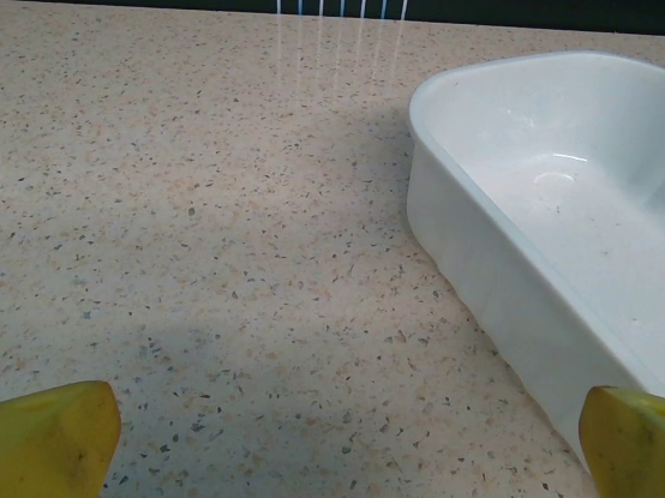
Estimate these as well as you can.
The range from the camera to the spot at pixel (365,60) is 13.9 in.
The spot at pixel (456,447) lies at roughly 6.6 in from the camera.
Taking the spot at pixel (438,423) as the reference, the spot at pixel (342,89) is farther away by 6.0 in.
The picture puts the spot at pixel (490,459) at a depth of 6.5 in.
